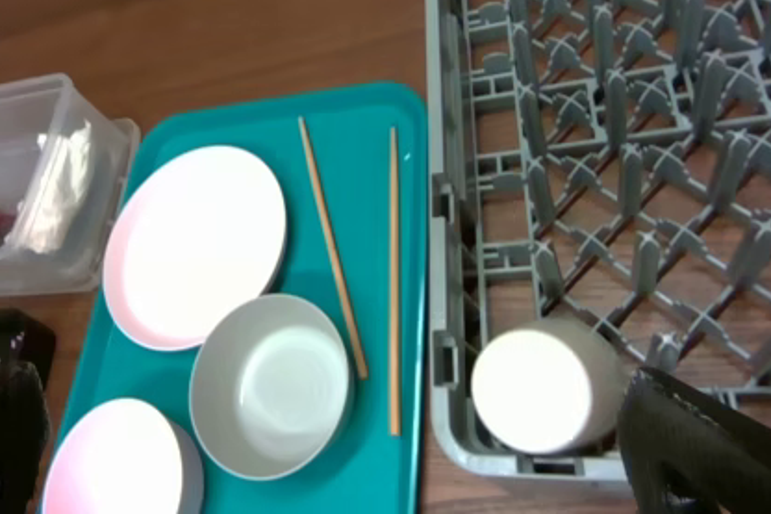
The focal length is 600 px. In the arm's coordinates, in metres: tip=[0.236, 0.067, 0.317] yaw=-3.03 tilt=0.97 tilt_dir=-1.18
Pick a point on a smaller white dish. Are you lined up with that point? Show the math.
Smaller white dish: at (271, 375)
Spot straight below the gripper: (511, 464)
Error right in the picture: about -0.179 m
Error up in the picture: about 0.066 m
Picture right, in the arm's axes = (cos(yaw), sin(yaw)) = (cos(-3.03), sin(-3.03)) = (-0.994, -0.111)
Picture up, in the arm's axes = (-sin(yaw), cos(yaw)) = (0.111, -0.994)
Move = error right * picture right + error up * picture up = -0.179 * (-0.994, -0.111) + 0.066 * (0.111, -0.994) = (0.185, -0.046) m
Goal = tip + move = (0.236, 0.067) + (0.185, -0.046) = (0.421, 0.021) m
Length of the move = sqrt(0.185^2 + (-0.046)^2) = 0.191 m
Lined up (within 0.02 m)? 0.191 >= 0.02, so no
